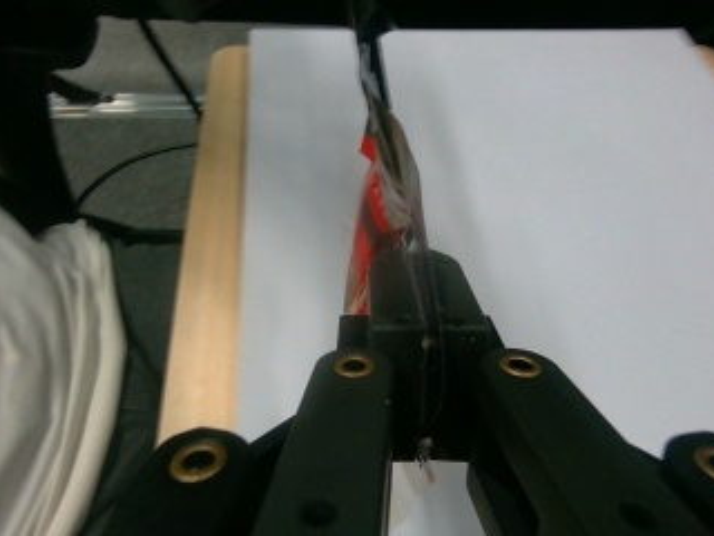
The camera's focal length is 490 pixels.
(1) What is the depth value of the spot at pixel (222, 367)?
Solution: 13.2 inches
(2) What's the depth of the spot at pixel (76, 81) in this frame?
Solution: 54.6 inches
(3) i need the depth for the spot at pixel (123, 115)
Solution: 52.7 inches
